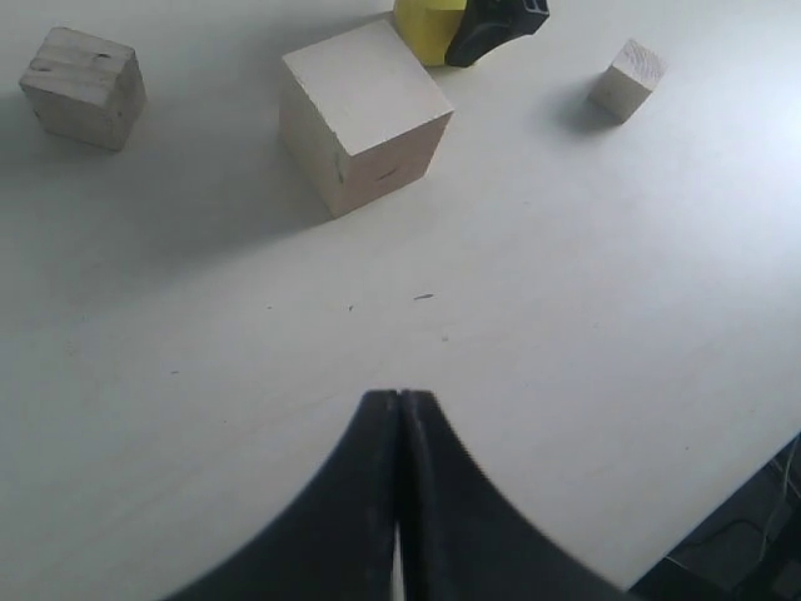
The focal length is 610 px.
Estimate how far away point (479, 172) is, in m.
0.470
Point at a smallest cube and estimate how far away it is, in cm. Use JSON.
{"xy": [627, 84], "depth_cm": 48.8}
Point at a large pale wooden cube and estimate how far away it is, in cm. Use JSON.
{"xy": [366, 115], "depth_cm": 37.1}
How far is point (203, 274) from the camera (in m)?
0.396
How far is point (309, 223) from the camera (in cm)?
42.5
